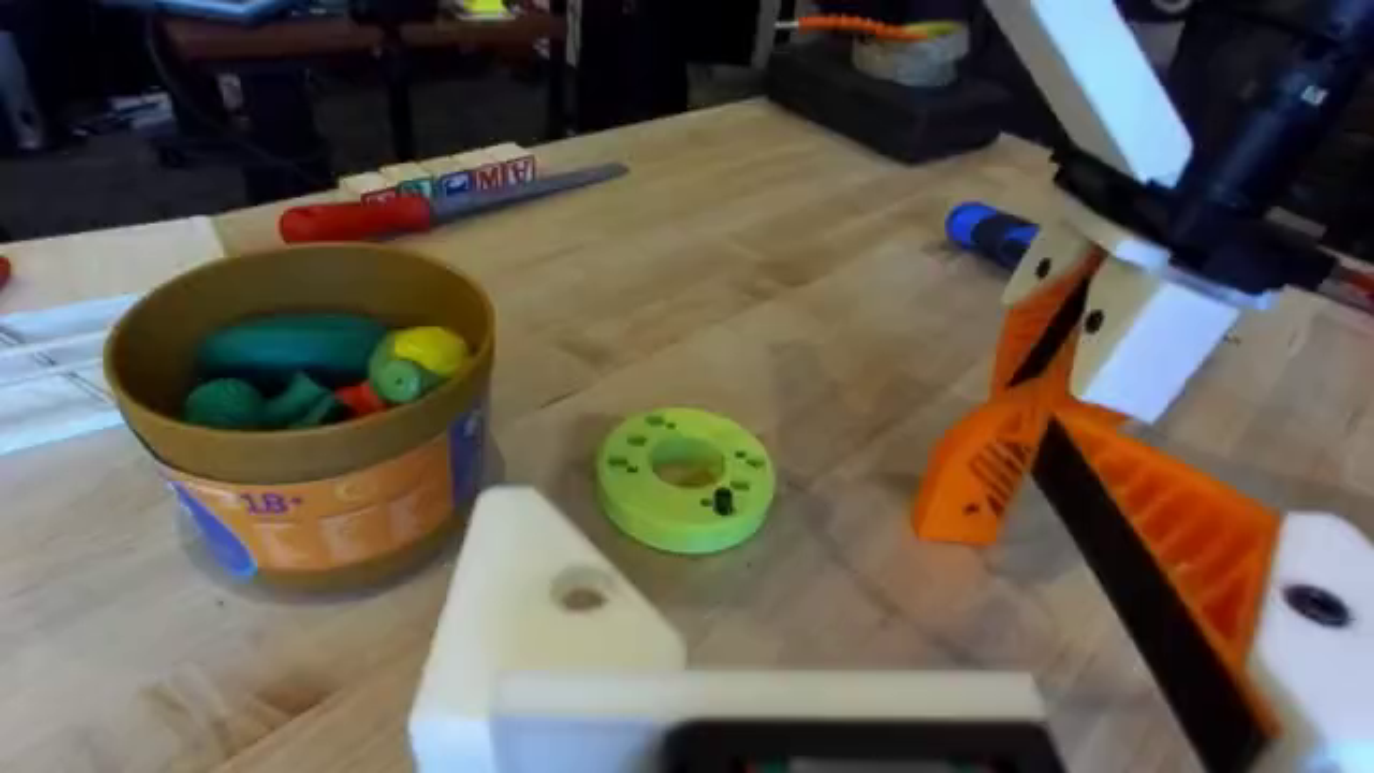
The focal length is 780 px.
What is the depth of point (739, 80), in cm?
245.5
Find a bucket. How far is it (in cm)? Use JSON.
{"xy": [323, 505], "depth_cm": 28.0}
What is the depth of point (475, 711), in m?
0.098
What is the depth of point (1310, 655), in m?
0.099
